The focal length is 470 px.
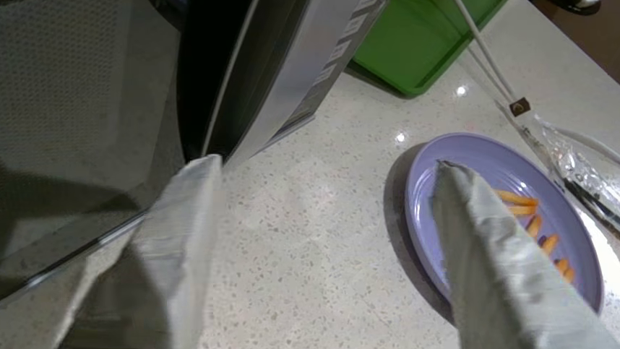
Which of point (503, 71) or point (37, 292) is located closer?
point (37, 292)

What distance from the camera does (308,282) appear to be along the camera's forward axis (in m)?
0.301

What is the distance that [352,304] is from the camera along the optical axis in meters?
0.306

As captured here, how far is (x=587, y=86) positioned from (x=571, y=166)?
0.191m

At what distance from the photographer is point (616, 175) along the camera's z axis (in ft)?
1.870

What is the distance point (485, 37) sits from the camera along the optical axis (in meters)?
0.604

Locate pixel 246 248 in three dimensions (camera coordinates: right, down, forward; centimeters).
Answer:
(-4.1, 4.7, 29.7)

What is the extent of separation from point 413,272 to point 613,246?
0.939 ft

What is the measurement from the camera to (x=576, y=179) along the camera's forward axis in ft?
1.705

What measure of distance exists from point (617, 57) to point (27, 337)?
2.144 m

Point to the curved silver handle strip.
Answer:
(283, 73)

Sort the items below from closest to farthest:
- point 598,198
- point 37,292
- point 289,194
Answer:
1. point 37,292
2. point 289,194
3. point 598,198

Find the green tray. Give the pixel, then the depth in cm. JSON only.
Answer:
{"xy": [433, 31], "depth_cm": 55.4}

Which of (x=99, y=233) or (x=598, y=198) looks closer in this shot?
(x=99, y=233)

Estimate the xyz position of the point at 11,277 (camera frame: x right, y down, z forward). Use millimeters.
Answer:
(-154, 53, 229)

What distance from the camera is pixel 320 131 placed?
1.248 feet

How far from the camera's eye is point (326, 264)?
12.36 inches

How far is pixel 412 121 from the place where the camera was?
0.441 metres

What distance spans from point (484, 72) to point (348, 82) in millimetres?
217
